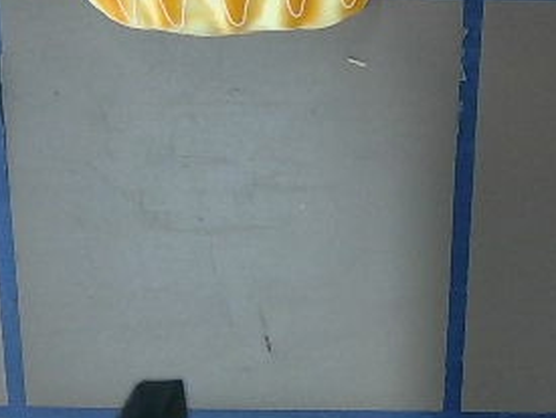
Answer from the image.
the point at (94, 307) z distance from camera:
538 millimeters
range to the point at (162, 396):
137 millimeters
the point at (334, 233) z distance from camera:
511 millimeters
